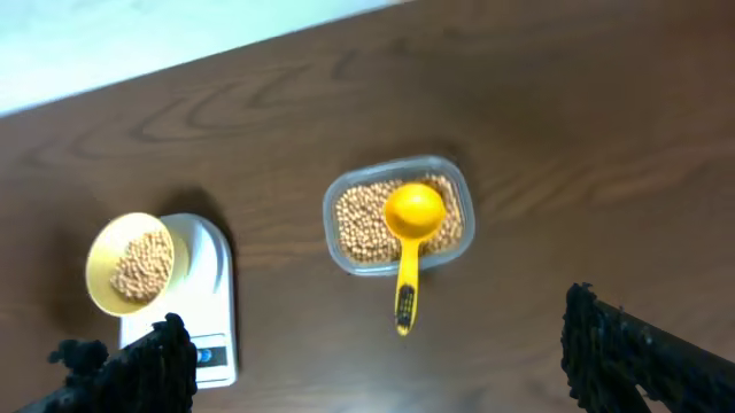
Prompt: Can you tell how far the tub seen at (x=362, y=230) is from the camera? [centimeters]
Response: The tub seen at (x=362, y=230) sits about 42.9 centimeters away.

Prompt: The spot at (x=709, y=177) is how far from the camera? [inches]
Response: Roughly 16.8 inches.

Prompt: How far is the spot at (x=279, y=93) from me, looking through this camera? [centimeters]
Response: Somewhere near 55.2 centimeters.

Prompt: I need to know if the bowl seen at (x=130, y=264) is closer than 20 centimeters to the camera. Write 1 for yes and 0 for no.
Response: 0

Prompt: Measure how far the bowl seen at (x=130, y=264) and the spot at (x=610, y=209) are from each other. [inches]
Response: Straight line: 23.3 inches.

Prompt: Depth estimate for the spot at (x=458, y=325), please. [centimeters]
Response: Roughly 43.4 centimeters.

